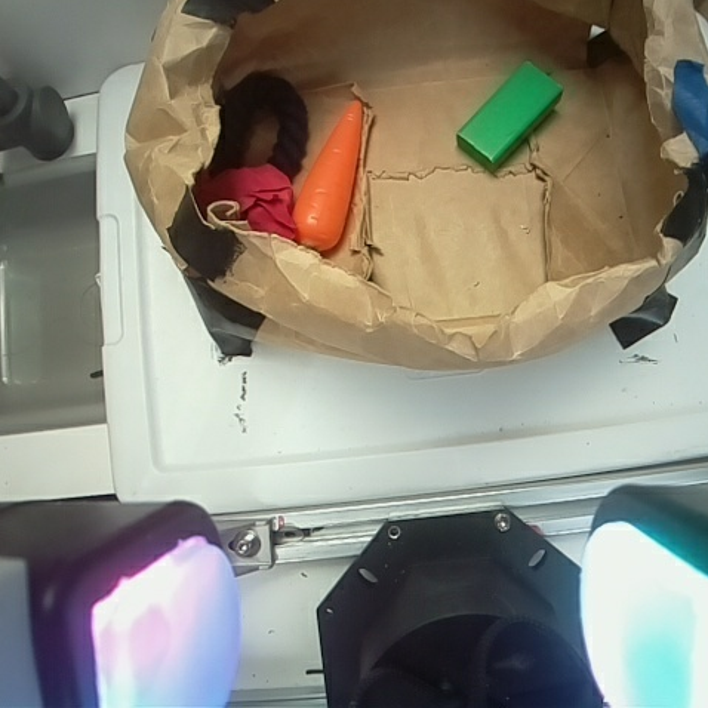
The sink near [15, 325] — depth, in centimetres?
around 34.0 centimetres

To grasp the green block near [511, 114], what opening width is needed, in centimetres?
around 3.1 centimetres

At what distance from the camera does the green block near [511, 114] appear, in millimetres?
around 277 millimetres

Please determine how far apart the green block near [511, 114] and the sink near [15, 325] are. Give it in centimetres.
around 36.8 centimetres

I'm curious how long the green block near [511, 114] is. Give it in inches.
around 2.6 inches

